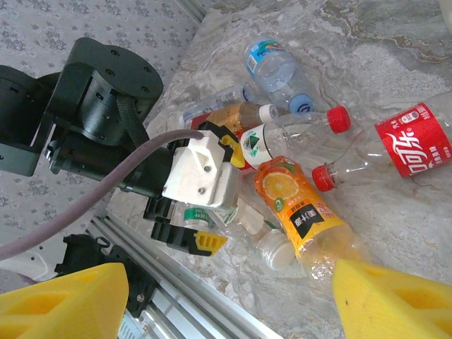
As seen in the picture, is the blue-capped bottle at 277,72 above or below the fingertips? above
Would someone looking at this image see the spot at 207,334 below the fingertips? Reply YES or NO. YES
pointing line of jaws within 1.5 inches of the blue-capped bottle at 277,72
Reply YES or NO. NO
